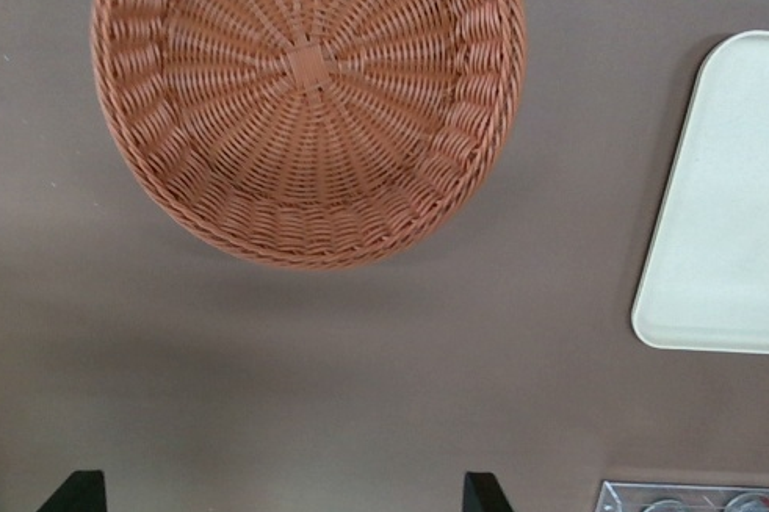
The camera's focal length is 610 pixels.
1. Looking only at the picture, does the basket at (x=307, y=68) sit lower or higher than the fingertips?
Higher
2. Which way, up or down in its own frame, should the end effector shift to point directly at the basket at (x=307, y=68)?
Up
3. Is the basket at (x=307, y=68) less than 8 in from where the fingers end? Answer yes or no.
No
